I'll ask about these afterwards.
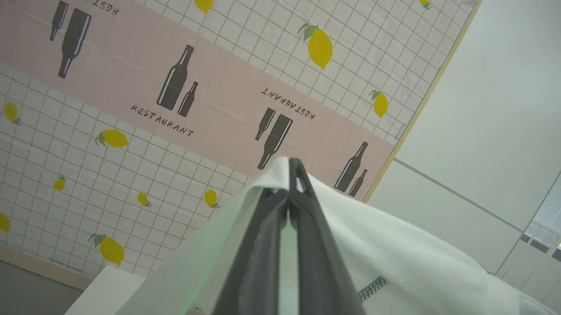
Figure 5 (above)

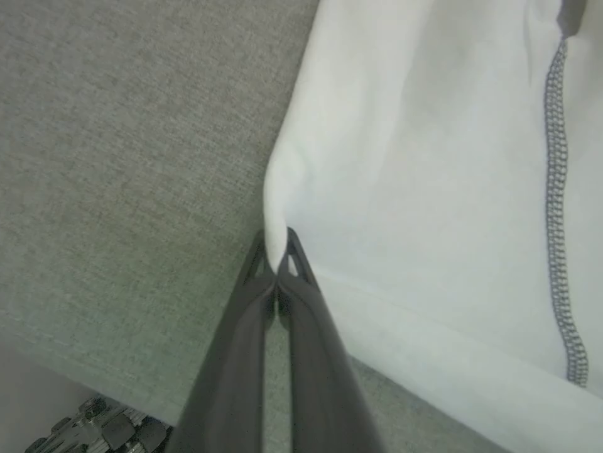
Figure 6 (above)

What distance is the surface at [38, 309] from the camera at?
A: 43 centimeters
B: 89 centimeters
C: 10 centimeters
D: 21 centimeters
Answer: C
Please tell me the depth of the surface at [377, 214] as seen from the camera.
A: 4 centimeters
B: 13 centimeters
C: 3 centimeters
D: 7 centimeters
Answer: B
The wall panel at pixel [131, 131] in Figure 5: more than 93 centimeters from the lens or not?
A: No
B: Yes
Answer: A
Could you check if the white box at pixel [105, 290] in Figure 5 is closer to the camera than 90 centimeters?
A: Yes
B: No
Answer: A
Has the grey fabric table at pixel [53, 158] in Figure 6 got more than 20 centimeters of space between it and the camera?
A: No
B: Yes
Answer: A
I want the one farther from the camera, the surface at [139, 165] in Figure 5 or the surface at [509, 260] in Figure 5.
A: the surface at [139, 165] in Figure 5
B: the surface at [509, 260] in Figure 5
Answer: B
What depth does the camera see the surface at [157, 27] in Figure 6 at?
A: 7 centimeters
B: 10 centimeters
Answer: B
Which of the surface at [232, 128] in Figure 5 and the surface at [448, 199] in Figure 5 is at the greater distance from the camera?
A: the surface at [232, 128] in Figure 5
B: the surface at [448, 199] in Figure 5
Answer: B
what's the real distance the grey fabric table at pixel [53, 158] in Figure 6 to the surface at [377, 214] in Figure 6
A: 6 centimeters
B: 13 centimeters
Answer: B
